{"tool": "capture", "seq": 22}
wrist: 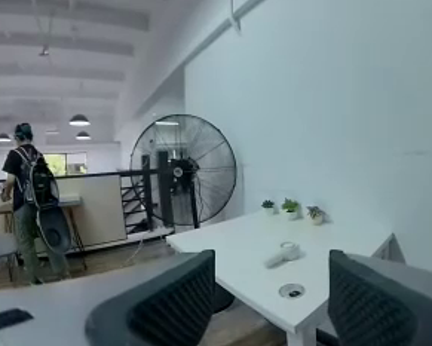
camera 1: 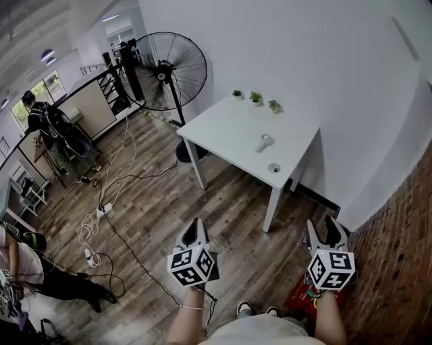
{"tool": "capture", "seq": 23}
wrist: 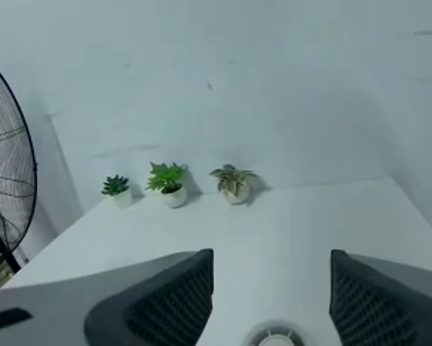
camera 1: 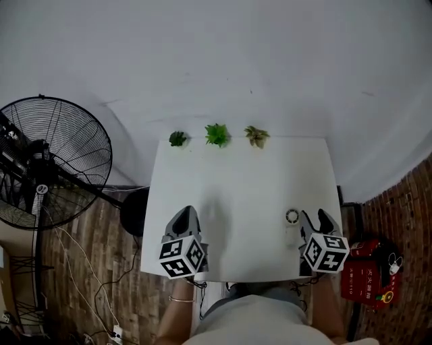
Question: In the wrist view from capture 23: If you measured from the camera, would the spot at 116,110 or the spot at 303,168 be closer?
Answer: The spot at 303,168.

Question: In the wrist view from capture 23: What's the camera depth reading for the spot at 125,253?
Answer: Roughly 0.43 meters.

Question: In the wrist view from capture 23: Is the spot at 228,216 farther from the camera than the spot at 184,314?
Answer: Yes.

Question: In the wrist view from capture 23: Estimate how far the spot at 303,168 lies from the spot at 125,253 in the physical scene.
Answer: Roughly 0.39 meters.

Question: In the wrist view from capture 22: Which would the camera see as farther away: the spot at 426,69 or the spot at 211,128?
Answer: The spot at 211,128.

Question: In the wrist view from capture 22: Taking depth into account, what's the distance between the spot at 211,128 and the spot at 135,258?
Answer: Roughly 1.94 meters.

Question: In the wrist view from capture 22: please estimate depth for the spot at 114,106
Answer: Roughly 5.91 meters.

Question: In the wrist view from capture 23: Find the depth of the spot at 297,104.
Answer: Roughly 0.40 meters.

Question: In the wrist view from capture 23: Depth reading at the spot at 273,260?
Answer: Roughly 0.32 meters.

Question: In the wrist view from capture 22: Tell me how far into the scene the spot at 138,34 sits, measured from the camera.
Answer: Roughly 3.68 meters.

